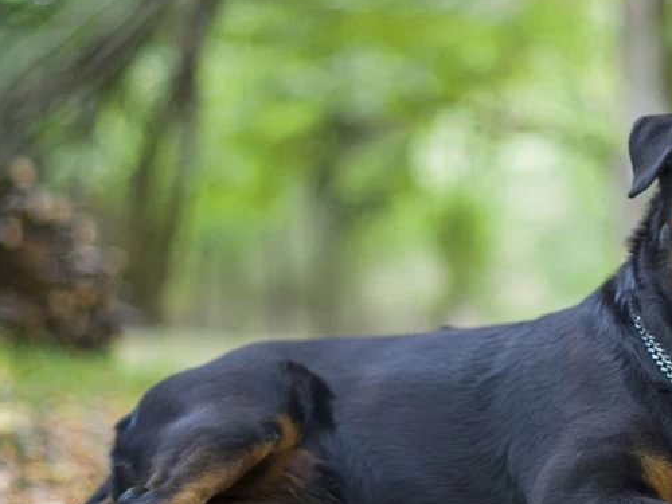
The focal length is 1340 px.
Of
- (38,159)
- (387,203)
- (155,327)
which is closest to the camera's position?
(38,159)

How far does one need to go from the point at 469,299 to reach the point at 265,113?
8807mm

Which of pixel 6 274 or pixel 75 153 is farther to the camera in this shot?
pixel 75 153

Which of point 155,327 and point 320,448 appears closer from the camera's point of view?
point 320,448

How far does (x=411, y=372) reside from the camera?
202 inches

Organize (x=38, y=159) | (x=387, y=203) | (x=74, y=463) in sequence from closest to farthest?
(x=74, y=463)
(x=38, y=159)
(x=387, y=203)

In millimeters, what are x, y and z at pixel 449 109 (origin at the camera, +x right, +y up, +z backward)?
(2156, 2692, -25381)

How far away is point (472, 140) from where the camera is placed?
2836 centimetres

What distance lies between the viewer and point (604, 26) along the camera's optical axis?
25921 mm

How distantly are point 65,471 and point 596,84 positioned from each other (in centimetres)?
2382

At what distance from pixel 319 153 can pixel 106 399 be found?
15806mm

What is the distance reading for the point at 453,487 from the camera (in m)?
4.82

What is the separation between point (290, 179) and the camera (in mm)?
26343

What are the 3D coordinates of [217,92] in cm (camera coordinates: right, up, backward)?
(-216, 294, -2517)

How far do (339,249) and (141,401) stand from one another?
22.6m

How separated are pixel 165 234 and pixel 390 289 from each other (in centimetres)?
1021

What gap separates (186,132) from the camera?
2025 centimetres

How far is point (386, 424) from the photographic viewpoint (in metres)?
5.02

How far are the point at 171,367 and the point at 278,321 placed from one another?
1552 cm

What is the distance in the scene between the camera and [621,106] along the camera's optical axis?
1638 centimetres

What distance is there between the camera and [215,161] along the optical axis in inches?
994

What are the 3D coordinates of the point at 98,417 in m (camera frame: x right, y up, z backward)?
(-1.71, -1.20, -9.89)

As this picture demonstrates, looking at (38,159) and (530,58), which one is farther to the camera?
(530,58)
